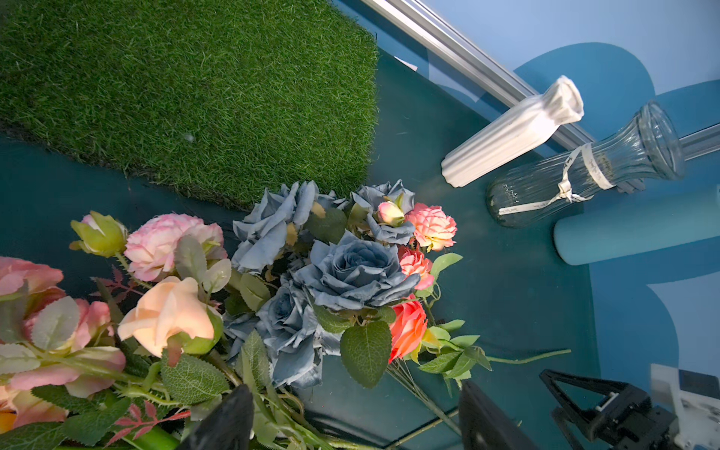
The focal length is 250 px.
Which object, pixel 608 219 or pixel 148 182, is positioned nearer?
pixel 148 182

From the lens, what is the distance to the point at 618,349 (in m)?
0.530

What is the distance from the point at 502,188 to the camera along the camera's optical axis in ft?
1.431

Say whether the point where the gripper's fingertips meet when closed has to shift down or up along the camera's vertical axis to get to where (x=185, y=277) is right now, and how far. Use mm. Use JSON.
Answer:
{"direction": "up", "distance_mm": 27}

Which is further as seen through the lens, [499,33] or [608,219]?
[608,219]

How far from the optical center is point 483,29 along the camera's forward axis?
390 mm

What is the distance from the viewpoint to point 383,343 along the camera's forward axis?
167mm

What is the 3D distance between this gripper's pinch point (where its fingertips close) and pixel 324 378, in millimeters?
212

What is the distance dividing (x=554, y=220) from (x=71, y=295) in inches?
29.90

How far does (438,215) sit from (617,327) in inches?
21.93

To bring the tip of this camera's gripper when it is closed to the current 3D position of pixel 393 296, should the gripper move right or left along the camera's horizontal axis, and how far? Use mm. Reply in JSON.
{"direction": "right", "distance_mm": 27}

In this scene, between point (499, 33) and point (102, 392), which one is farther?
point (499, 33)

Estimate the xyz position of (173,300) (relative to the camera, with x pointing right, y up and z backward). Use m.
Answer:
(-0.118, -0.034, -0.165)

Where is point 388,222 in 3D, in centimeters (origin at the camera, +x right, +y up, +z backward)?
(3.6, 2.1, -27.1)

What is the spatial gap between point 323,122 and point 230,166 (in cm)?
12.9

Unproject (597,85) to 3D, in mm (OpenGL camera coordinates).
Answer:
(425, 263, -444)

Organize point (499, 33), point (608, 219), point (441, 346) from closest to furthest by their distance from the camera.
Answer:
1. point (441, 346)
2. point (499, 33)
3. point (608, 219)

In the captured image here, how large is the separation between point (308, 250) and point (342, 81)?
9.80 inches

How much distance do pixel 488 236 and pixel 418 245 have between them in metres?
0.213

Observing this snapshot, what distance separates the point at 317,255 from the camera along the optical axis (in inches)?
7.99

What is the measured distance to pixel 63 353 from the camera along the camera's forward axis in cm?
15.8

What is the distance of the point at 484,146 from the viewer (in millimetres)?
354

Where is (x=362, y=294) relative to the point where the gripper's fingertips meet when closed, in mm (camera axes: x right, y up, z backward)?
(5, 18, -79)

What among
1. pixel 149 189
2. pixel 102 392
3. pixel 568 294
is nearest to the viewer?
pixel 102 392

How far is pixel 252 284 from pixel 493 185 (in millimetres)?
427

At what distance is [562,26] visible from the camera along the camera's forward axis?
1.234ft

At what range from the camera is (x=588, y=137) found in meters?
0.519
